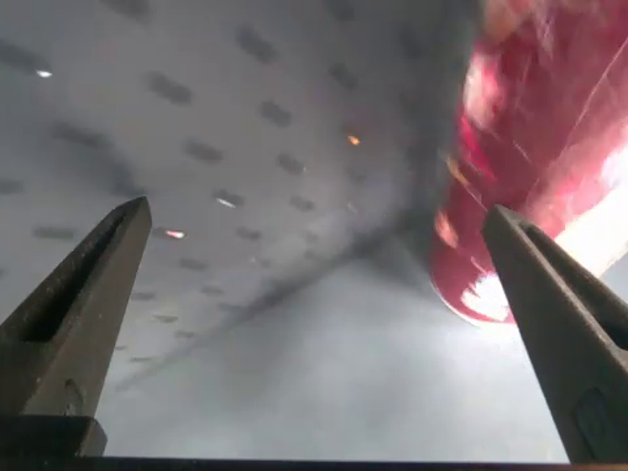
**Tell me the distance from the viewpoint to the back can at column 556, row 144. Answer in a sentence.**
The back can at column 556, row 144 sits 11 centimetres from the camera.

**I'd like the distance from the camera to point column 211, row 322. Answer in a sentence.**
In camera coordinates, point column 211, row 322 has a depth of 21 centimetres.

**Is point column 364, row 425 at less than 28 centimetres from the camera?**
Yes

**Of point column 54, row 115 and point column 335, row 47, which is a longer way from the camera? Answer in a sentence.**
Seen from the camera, of point column 54, row 115 and point column 335, row 47 the further one is point column 335, row 47.

